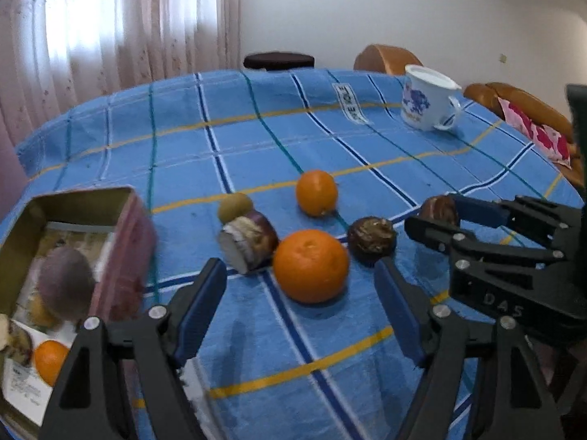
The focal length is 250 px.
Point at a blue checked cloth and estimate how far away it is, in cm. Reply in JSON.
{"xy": [292, 374], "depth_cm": 11.0}
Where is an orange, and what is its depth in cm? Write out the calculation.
Pixel: (310, 261)
Edges: (272, 266), (348, 266)
Apparent size = 348 - 272 = 76 px
Physical size: about 4.5 cm
Distance from the camera = focal length * physical size / apparent size = 250 * 4.5 / 76 = 14.8 cm
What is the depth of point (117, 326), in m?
0.063
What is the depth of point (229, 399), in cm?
9.5
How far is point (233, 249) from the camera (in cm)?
14.9
